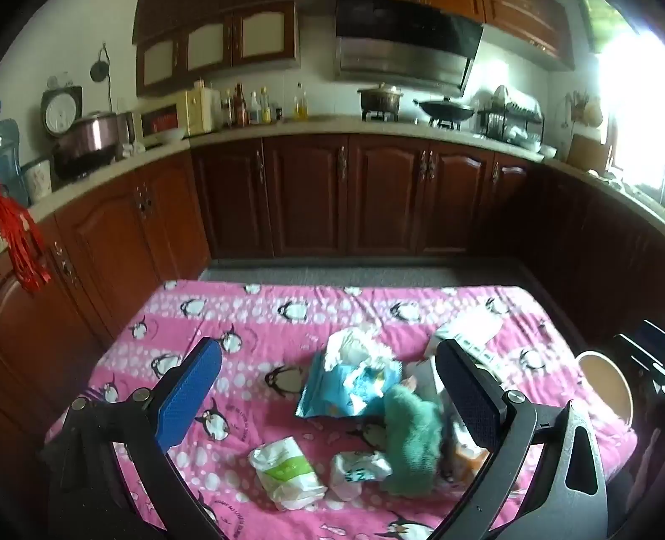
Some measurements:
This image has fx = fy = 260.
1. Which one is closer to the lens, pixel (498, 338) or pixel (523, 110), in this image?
Pixel (498, 338)
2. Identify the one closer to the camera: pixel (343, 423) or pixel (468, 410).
Pixel (468, 410)
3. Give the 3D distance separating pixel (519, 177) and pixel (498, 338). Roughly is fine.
134 cm
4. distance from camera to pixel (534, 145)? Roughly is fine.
118 cm
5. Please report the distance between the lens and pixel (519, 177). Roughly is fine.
117 cm
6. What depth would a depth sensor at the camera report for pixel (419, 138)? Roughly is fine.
109 cm
